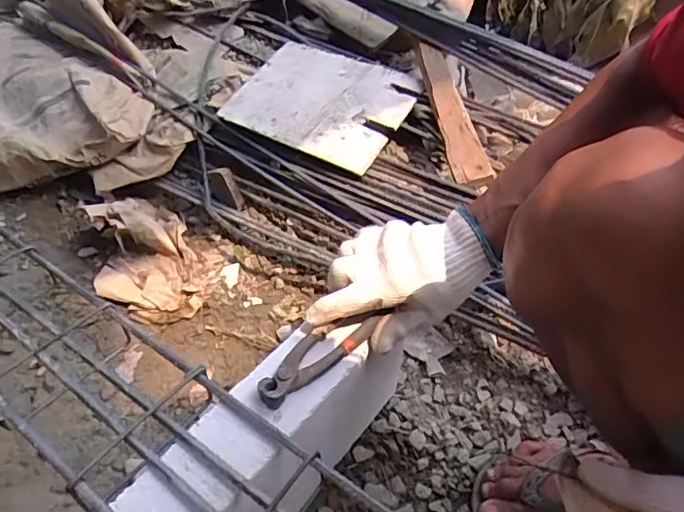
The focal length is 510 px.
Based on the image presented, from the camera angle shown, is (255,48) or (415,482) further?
(255,48)

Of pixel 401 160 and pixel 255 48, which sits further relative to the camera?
pixel 255 48

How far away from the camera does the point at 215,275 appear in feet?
2.754

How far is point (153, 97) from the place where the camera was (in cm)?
96.8

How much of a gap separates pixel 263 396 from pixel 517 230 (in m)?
0.270

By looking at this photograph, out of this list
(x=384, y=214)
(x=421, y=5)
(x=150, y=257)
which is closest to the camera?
(x=384, y=214)

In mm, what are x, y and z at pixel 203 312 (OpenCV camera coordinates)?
(-214, 87, 788)

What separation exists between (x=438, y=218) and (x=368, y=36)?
1.451 feet

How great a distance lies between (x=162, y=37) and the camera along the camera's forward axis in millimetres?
1046

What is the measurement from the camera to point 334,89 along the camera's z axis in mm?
895

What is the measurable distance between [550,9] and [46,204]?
39.31 inches

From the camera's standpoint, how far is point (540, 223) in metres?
0.297

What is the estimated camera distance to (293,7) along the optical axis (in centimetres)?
104.4

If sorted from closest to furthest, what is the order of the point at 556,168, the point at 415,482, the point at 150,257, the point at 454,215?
the point at 556,168 < the point at 454,215 < the point at 415,482 < the point at 150,257

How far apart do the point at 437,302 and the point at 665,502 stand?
0.240 m

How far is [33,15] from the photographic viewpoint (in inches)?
44.52

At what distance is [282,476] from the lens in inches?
18.38

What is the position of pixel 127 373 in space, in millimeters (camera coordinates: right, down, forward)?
(-299, 164, 712)

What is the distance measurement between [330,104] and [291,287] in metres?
0.318

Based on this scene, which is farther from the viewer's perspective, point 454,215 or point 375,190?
point 375,190

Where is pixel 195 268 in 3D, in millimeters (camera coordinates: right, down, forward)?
(-238, 20, 830)

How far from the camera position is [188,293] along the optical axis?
0.791 m

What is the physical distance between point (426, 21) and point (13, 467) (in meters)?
0.969
